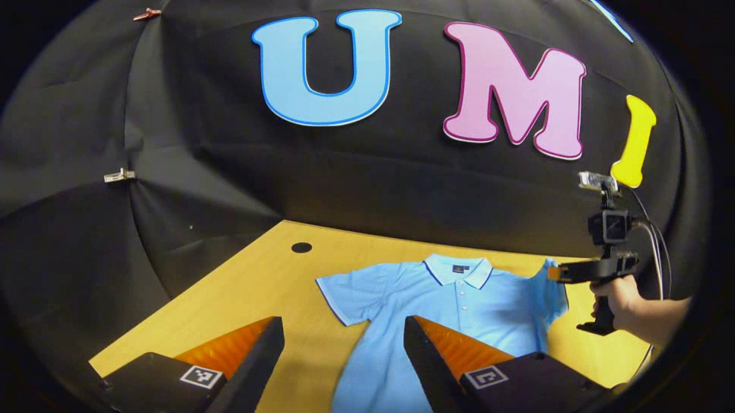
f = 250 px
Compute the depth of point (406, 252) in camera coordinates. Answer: approx. 59.2 centimeters
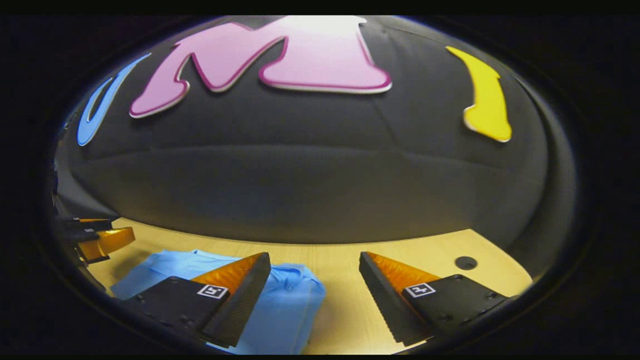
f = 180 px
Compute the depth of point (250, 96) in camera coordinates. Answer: approx. 19.0 centimeters
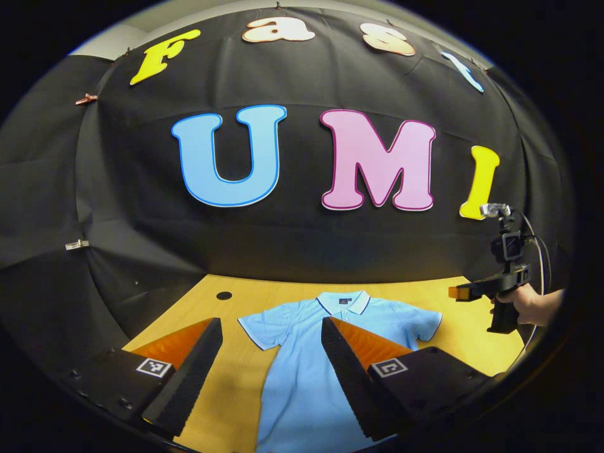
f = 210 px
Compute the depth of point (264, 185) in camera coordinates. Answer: approx. 51.7 centimeters
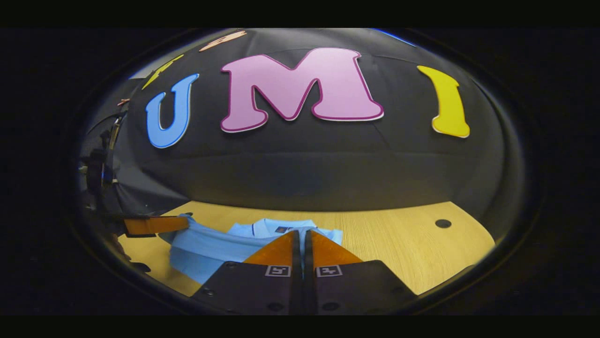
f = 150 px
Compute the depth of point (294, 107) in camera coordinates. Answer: approx. 32.0 centimeters
